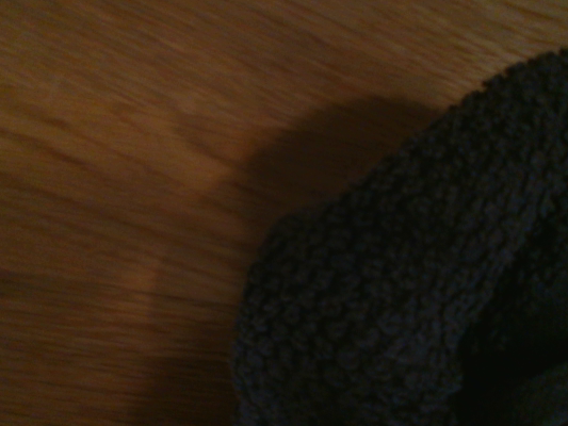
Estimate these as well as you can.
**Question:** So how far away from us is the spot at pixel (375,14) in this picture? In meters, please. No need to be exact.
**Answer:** roughly 0.18 m

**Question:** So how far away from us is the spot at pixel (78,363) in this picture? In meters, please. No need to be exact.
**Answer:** roughly 0.17 m

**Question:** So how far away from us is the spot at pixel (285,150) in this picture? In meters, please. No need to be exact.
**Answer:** roughly 0.17 m

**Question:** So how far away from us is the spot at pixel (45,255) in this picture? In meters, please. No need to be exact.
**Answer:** roughly 0.17 m

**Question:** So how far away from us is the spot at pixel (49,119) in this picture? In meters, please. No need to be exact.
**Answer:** roughly 0.17 m

